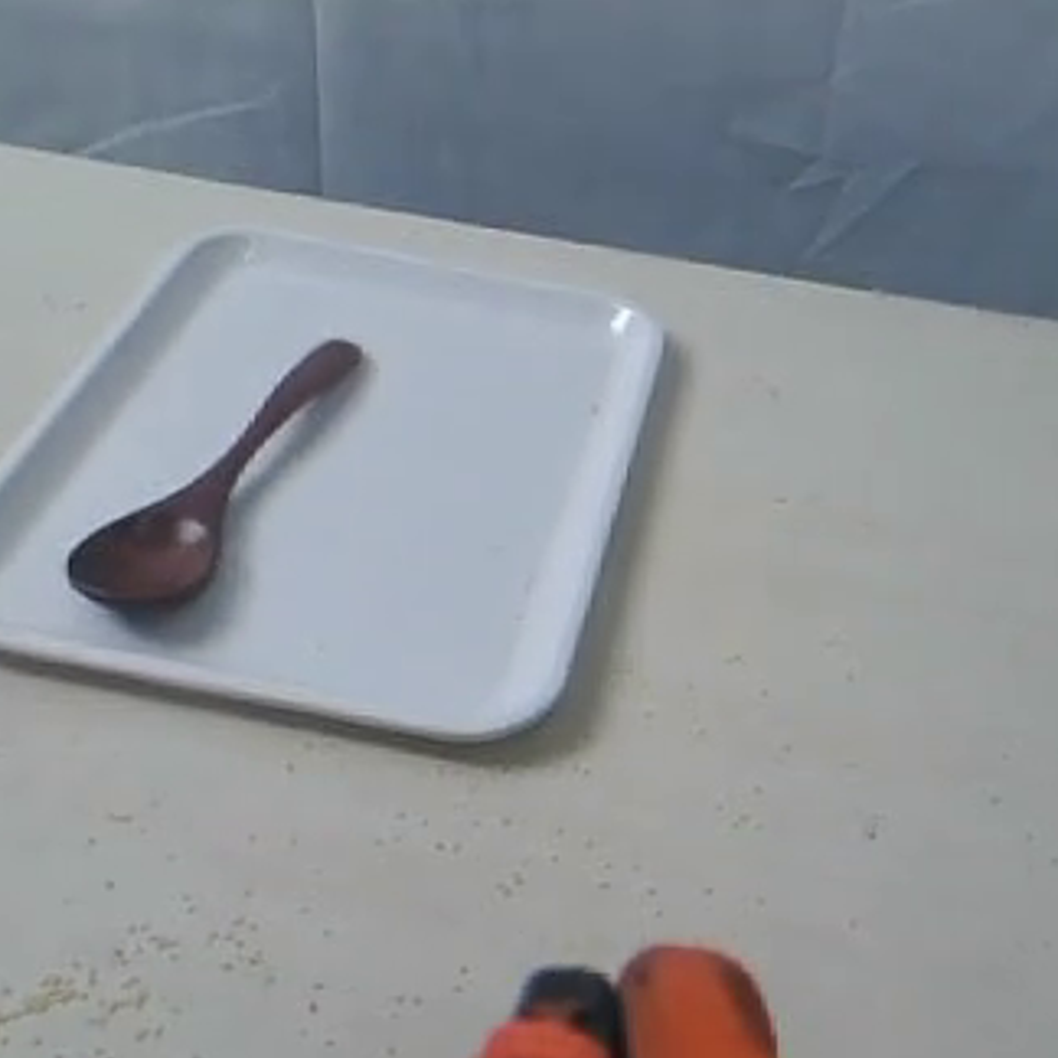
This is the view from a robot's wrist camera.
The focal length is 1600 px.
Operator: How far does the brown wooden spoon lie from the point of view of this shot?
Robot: 49.1cm
